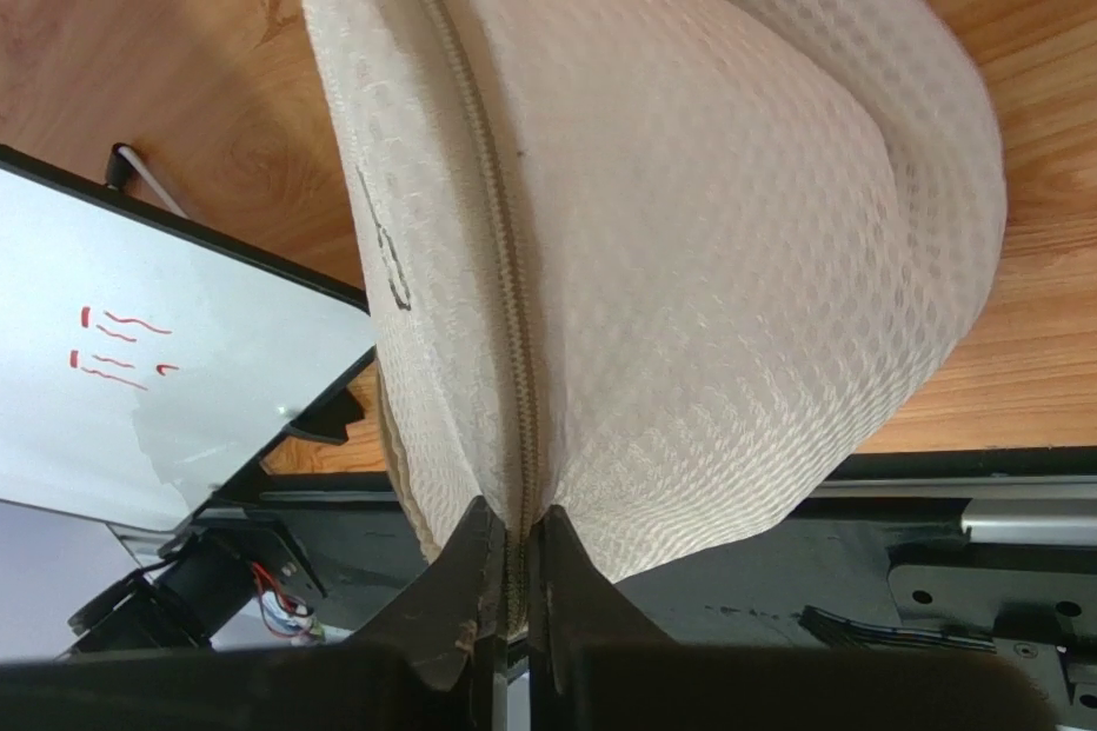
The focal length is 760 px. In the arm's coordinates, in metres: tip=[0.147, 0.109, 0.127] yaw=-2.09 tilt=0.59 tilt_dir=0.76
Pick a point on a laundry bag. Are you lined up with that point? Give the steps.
Laundry bag: pixel (702, 266)
Where the gripper would land: (742, 251)
Offset right in the image ~ 0.017 m (measured parallel to the ground, though from here the point appears left of the landing spot)
Offset up in the image ~ 0.042 m
Image right, in the arm's axes = (cos(yaw), sin(yaw)) = (cos(-2.09), sin(-2.09)) = (-0.496, -0.868)
Image up, in the arm's axes = (-sin(yaw), cos(yaw)) = (0.868, -0.496)
Move = offset right * image right + offset up * image up = 0.017 * (-0.496, -0.868) + 0.042 * (0.868, -0.496) = (0.028, -0.036) m
Target = tip + move = (0.147, 0.109) + (0.028, -0.036) = (0.175, 0.073) m
Distance to move = sqrt(0.028**2 + (-0.036)**2) = 0.046 m
Lined up (within 0.02 m)? 0.046 >= 0.02, so no
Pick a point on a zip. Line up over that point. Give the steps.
Zip: pixel (506, 248)
Where the gripper would land: (742, 251)
Offset right in the image ~ -0.004 m
Offset up in the image ~ 0.054 m
Image right, in the arm's axes = (cos(yaw), sin(yaw)) = (cos(-2.09), sin(-2.09)) = (-0.496, -0.868)
Image up, in the arm's axes = (-sin(yaw), cos(yaw)) = (0.868, -0.496)
Move = offset right * image right + offset up * image up = -0.004 * (-0.496, -0.868) + 0.054 * (0.868, -0.496) = (0.049, -0.023) m
Target = tip + move = (0.147, 0.109) + (0.049, -0.023) = (0.196, 0.086) m
Distance to move = sqrt(0.049**2 + (-0.023)**2) = 0.054 m
Already lined up (within 0.02 m)? 0.054 >= 0.02, so no
